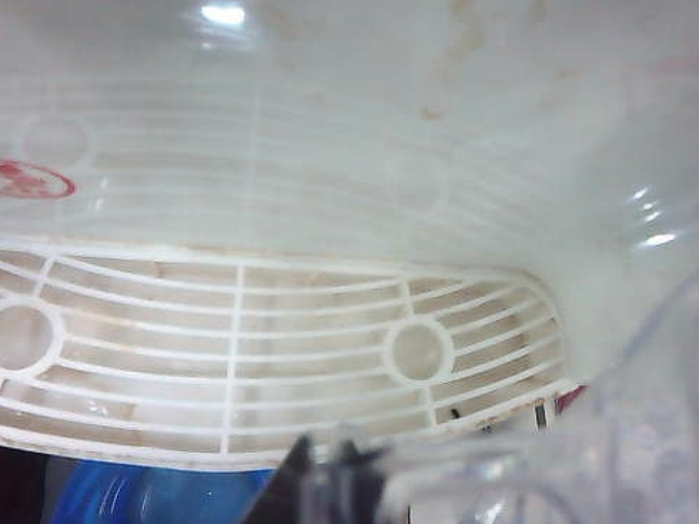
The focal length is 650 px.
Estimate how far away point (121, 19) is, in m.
0.093
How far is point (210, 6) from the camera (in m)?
0.089
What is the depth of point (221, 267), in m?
0.208
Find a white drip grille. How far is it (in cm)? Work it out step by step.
Location: (244, 351)
Edge pixels: (231, 470), (242, 254)
Size in the image = √((242 - 231)² + (470 - 254)²) = 216 px
True size ≈ 6.4 cm
Depth = focal length × true size / size in the image = 650 × 6.4 / 216 = 19.3 cm
